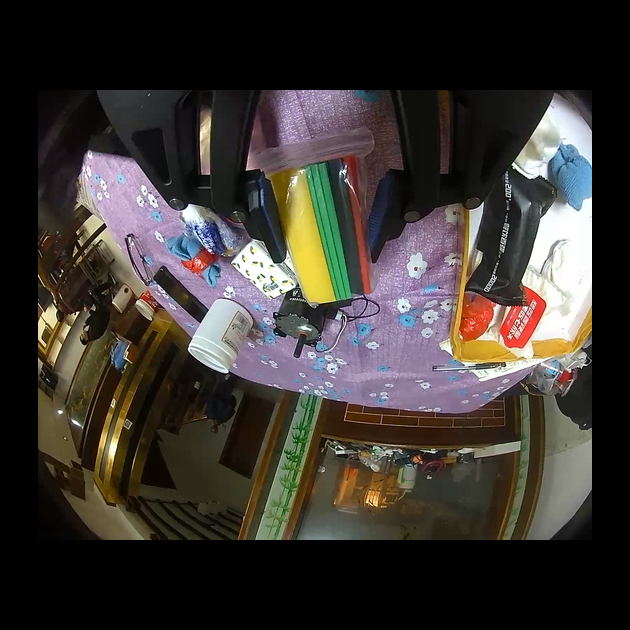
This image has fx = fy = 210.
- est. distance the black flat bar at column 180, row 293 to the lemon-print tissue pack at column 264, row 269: 26.4 cm.
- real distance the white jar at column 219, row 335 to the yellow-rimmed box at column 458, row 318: 32.2 cm.
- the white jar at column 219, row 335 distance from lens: 30.4 cm.
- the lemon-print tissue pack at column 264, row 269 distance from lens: 22.9 cm.
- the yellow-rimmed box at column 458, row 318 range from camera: 18.1 cm.
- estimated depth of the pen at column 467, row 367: 31.2 cm.
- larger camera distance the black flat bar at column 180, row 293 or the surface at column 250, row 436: The surface at column 250, row 436.
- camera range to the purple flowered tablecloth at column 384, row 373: 40.8 cm.
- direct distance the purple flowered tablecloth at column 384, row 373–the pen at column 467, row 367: 16.8 cm.
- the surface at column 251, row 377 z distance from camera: 68.4 cm.
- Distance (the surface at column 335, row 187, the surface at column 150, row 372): 226.0 cm.
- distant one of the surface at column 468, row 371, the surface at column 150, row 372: The surface at column 150, row 372.
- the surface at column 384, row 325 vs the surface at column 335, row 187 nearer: The surface at column 335, row 187.
